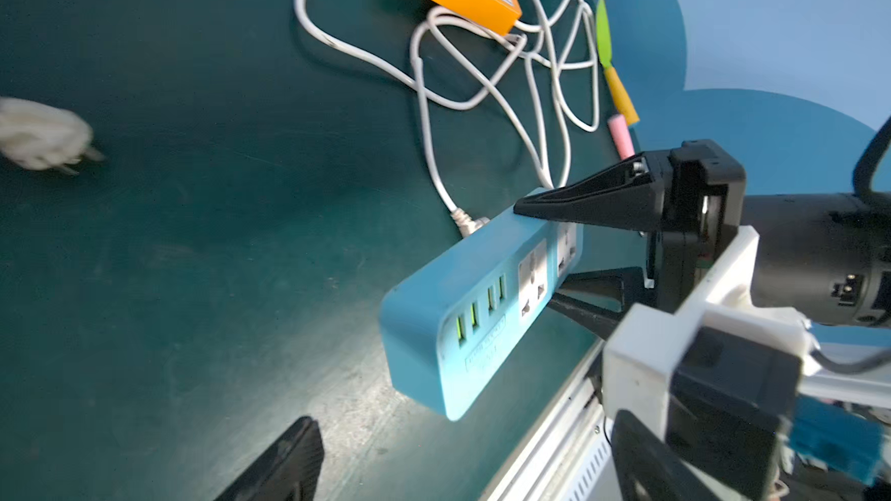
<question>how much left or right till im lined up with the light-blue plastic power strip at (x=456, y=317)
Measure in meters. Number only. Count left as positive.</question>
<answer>0.003</answer>
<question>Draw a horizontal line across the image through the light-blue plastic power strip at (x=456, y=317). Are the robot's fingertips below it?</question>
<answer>yes</answer>
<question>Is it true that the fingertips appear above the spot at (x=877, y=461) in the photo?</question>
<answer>yes</answer>
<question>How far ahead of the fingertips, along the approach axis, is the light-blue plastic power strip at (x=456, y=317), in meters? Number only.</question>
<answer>0.038</answer>
